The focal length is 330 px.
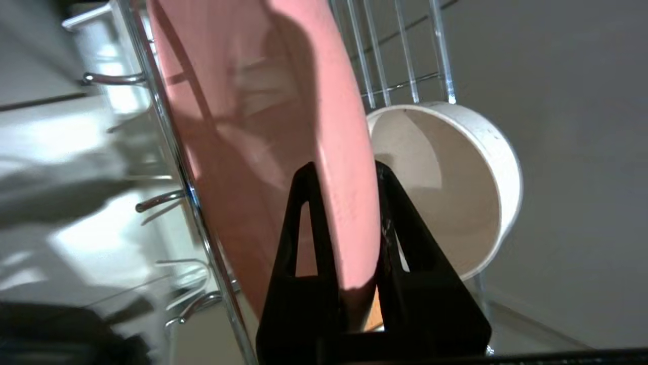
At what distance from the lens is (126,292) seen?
661 millimetres

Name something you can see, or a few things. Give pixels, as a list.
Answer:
- plate [262, 126]
- bowl [456, 178]
